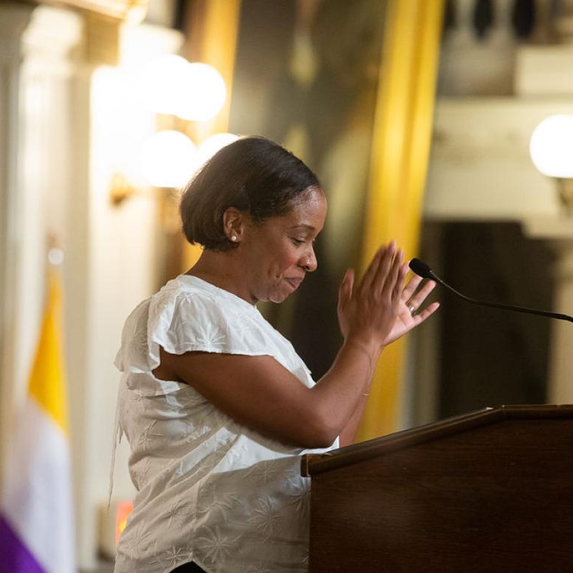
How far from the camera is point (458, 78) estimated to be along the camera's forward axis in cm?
1301

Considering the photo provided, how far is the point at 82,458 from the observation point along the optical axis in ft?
38.0

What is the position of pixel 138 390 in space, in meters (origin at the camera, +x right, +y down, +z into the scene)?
(-0.27, 0.19, 4.54)

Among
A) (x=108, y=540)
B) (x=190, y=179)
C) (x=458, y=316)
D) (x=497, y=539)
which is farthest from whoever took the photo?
(x=458, y=316)

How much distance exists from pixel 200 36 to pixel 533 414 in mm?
9383

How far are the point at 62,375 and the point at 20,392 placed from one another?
0.89ft

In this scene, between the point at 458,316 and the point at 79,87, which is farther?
the point at 458,316

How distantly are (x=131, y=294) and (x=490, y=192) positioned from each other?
196cm

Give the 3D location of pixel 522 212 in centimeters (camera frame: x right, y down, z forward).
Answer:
(122, -38, 1271)

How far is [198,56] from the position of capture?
512 inches

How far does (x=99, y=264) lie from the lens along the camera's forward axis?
1183 centimetres

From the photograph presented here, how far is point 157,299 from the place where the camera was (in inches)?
178

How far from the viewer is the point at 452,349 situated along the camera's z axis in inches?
568

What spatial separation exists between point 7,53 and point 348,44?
2368mm

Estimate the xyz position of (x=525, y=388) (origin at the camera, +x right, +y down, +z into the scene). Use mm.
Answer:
(1374, 584, 14142)

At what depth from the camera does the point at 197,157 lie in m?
12.1

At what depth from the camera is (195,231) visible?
4.77 metres

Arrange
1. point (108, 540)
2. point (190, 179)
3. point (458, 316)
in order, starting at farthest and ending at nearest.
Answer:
point (458, 316)
point (108, 540)
point (190, 179)

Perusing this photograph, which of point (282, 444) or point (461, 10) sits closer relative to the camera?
point (282, 444)

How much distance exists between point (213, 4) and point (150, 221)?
4.08ft

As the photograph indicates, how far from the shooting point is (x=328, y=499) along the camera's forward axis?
4101 millimetres

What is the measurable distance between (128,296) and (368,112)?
5.04ft
